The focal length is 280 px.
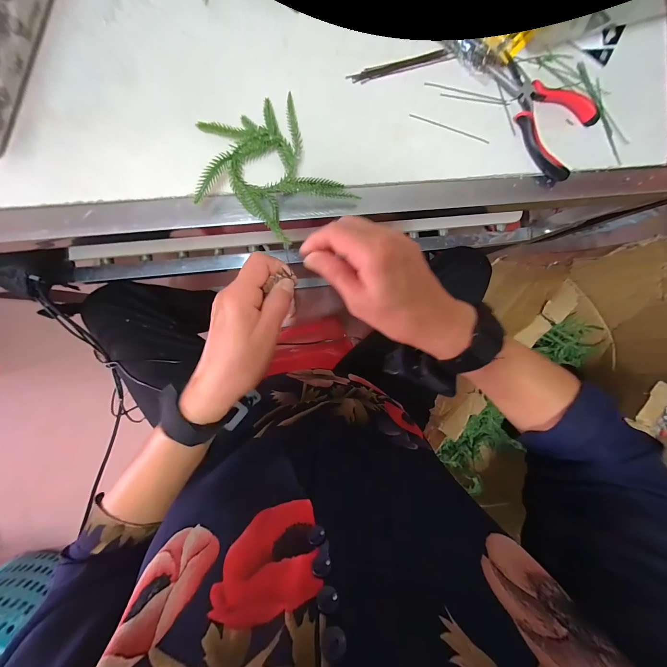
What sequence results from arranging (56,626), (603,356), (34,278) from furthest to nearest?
1. (603,356)
2. (34,278)
3. (56,626)

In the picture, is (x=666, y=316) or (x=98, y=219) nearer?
(x=98, y=219)

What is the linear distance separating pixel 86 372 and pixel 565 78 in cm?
157.5

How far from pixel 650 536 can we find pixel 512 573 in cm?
9.5

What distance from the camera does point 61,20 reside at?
254 mm

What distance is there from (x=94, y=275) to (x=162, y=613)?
1.637 ft

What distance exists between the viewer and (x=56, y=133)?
0.254m

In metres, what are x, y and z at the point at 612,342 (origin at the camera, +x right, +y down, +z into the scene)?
(0.952, 0.030, 0.969)

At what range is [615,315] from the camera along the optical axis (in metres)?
0.931

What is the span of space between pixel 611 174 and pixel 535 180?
10.0 cm

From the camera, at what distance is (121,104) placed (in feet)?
0.852

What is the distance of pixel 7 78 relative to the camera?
0.776ft

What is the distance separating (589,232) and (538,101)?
1025mm

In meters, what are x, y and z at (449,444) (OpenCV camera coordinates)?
(0.443, 0.423, 1.079)

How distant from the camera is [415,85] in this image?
29.7 centimetres

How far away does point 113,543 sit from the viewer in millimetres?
247

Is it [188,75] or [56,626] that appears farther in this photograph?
[188,75]

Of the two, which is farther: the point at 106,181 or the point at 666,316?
the point at 666,316

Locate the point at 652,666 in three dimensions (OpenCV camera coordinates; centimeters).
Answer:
(16.9, 17.6, 15.0)

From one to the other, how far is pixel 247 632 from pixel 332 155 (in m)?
0.370

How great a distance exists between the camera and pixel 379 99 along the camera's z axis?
29.4cm

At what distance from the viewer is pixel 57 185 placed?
264 mm

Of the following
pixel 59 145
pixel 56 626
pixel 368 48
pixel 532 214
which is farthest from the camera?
pixel 532 214
